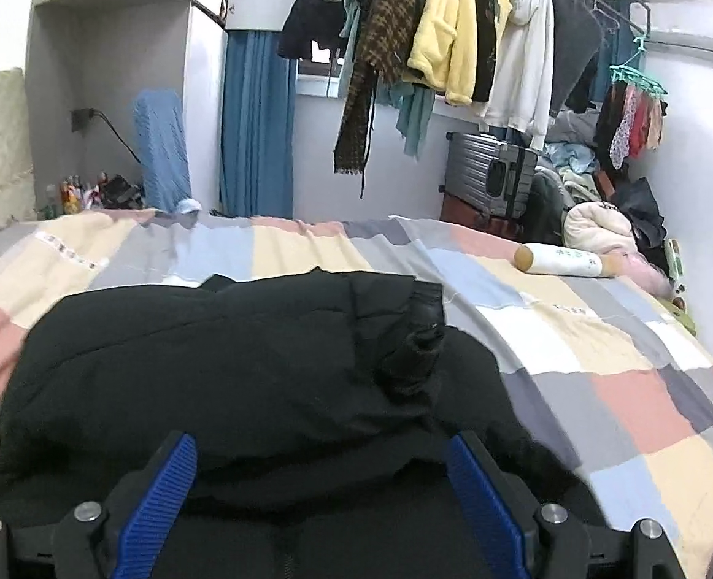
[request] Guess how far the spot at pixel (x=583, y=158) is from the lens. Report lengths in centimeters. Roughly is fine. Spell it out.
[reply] one hundred seventy-five centimetres
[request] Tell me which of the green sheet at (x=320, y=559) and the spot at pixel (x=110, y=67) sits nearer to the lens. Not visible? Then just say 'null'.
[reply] null
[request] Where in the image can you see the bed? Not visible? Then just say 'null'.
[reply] (x=631, y=395)
